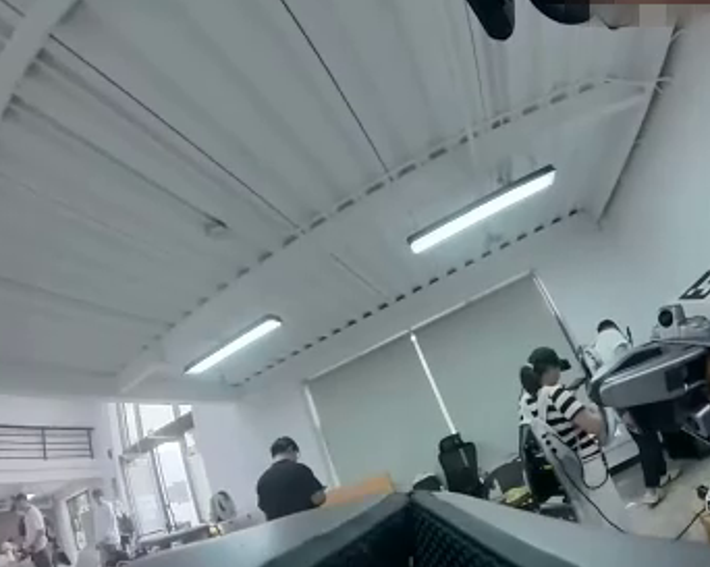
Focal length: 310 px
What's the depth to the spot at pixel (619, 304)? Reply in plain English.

The camera is 2.87 metres from the spot at pixel (619, 304).

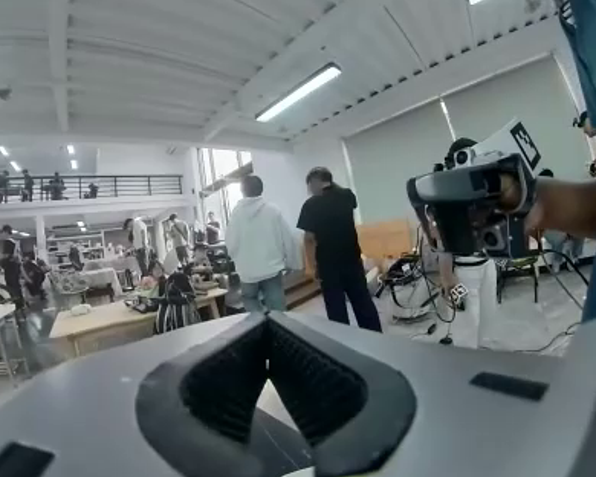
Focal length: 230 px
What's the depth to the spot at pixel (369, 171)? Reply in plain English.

The camera is 3.75 metres from the spot at pixel (369, 171).

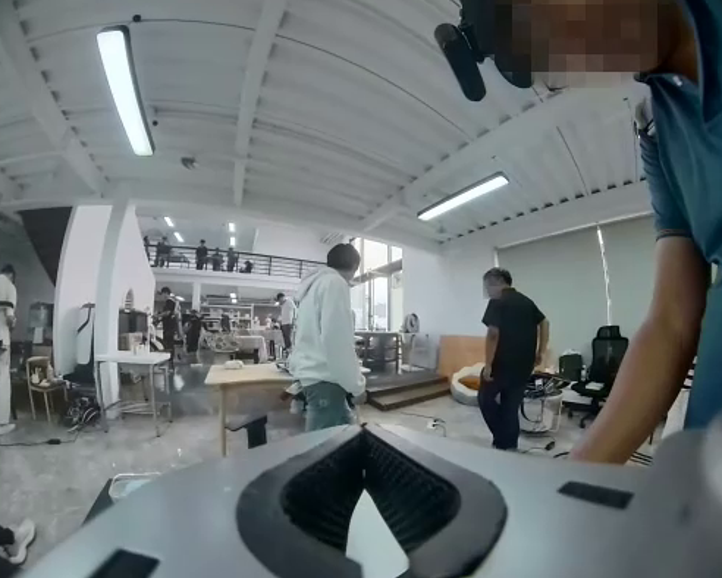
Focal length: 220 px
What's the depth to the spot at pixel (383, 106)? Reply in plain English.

The camera is 1.53 metres from the spot at pixel (383, 106).

